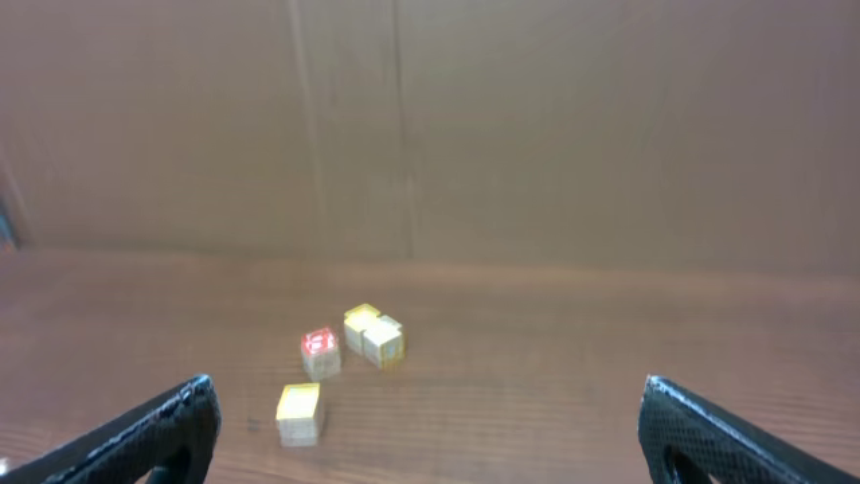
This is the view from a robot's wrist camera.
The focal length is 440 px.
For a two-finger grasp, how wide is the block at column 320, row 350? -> ~34 mm
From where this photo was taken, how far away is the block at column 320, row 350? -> ~420 mm
